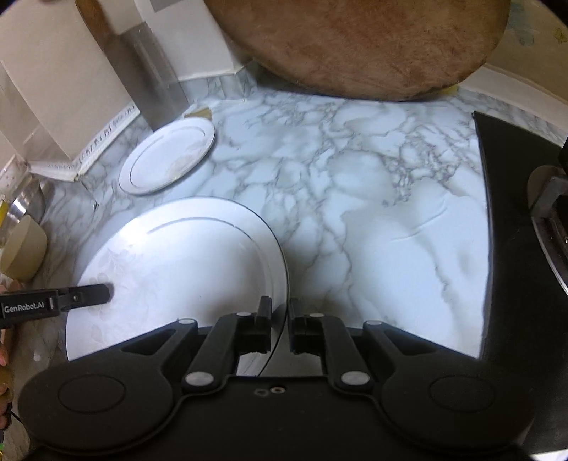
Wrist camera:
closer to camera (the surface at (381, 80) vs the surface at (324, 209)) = the surface at (324, 209)
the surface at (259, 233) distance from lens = 18.0 centimetres
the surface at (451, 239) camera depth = 19.8 centimetres
